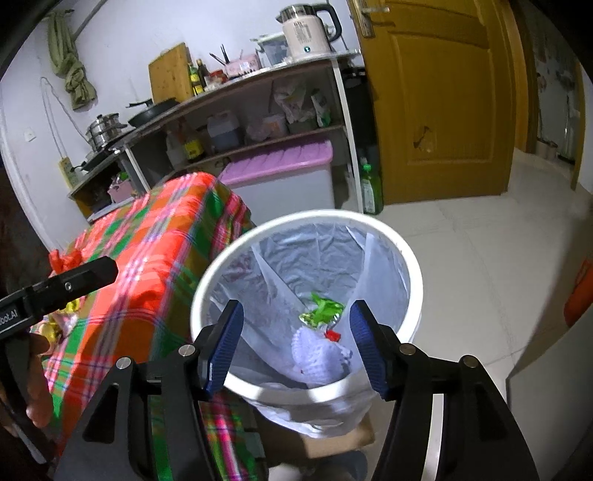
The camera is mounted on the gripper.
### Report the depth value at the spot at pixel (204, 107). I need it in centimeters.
roughly 101.9 cm

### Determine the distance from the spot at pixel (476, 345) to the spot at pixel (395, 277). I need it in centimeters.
roughly 55.5 cm

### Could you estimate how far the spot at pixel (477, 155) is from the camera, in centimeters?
roughly 78.4 cm

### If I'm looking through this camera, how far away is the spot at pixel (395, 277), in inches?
roughly 9.2 in

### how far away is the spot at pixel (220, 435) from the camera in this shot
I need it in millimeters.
roughly 168 mm

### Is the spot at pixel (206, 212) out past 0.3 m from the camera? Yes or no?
yes

